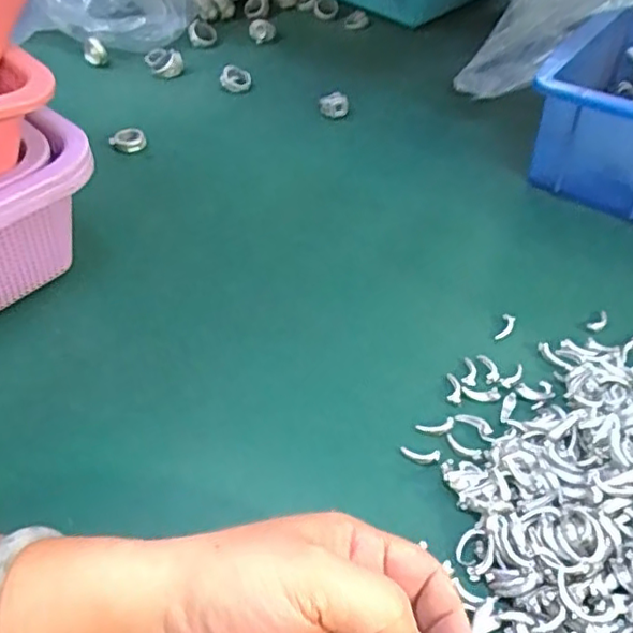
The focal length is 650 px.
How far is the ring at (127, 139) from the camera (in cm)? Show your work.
Endpoints: (108, 140), (147, 140)
Real span: about 3.2 cm
Span in pixels = 147 - 108 = 39 px
Depth = focal length * real span / span in pixels = 650 * 3.2 / 39 = 53.3 cm
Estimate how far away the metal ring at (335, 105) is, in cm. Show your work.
Endpoints: (318, 105), (349, 105)
Real span: about 2.7 cm
Span in pixels = 349 - 318 = 31 px
Depth = focal length * real span / span in pixels = 650 * 2.7 / 31 = 56.6 cm
